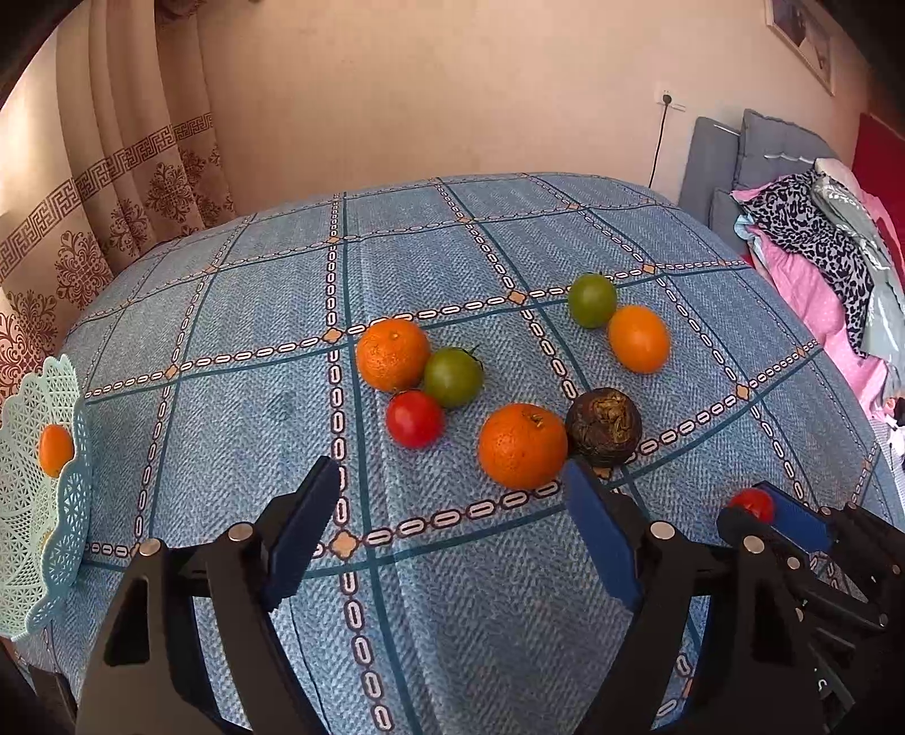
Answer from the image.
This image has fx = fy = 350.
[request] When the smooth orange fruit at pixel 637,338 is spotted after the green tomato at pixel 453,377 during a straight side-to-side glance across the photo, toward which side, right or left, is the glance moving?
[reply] Right.
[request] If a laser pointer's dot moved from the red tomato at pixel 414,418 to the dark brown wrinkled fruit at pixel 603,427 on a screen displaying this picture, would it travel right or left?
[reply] Right.
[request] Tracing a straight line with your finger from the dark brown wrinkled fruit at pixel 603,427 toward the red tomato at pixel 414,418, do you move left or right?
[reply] Left.
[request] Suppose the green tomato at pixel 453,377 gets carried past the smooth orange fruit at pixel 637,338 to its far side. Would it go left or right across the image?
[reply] Right.
